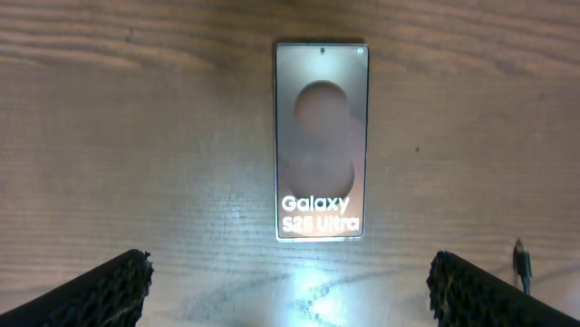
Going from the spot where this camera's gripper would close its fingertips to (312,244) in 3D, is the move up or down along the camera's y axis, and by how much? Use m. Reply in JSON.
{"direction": "down", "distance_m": 0.039}

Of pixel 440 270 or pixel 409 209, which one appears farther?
pixel 409 209

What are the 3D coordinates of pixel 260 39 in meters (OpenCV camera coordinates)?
(-0.026, -0.100, 0.236)

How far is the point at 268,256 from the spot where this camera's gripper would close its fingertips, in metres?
0.178

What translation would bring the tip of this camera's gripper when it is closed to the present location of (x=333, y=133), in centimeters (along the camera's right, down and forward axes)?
(3.4, -5.8, 14.7)

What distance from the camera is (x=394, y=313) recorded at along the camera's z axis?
0.284m

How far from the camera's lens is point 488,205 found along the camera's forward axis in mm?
273

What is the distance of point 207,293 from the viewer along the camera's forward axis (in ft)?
0.873

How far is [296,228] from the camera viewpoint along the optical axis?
9.97 inches

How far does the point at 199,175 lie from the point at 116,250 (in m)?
0.099

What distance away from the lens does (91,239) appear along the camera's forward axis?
0.251 meters

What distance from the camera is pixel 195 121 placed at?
0.242 metres

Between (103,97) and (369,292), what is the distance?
28.8 centimetres

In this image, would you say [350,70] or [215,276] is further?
[215,276]

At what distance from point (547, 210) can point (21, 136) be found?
1.538 feet

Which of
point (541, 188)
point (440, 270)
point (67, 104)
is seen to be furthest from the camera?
point (541, 188)

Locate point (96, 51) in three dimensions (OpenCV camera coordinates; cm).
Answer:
(-15.4, -8.8, 22.9)

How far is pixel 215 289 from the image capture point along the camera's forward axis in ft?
0.872

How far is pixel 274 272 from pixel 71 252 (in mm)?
176

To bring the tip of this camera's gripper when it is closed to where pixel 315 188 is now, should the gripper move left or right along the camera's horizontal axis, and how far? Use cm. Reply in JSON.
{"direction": "right", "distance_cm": 2.1}

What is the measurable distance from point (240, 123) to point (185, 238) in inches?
4.40

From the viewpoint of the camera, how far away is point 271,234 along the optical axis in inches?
10.32

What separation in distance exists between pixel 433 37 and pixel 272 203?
197 millimetres

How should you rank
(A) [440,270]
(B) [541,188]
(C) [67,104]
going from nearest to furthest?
(A) [440,270] < (C) [67,104] < (B) [541,188]

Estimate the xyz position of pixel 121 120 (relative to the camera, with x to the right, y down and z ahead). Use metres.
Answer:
(-0.139, -0.035, 0.238)

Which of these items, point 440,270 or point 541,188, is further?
point 541,188

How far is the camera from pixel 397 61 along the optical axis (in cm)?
24.7
